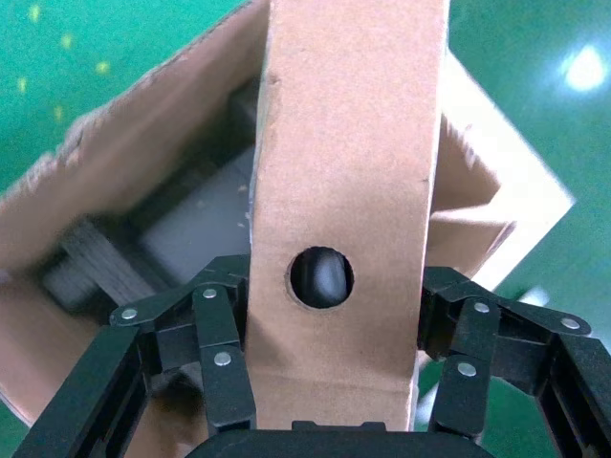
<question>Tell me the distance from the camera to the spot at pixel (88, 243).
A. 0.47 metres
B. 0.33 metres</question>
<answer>A</answer>
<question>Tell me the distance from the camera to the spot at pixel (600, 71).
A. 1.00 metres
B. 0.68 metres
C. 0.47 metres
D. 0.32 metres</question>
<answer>B</answer>
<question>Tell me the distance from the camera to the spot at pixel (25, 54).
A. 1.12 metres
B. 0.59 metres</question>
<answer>B</answer>
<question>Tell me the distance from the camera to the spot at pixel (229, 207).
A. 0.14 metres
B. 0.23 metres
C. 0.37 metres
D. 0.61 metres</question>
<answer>D</answer>
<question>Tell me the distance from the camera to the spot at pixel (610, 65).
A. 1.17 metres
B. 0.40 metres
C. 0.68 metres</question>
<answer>C</answer>
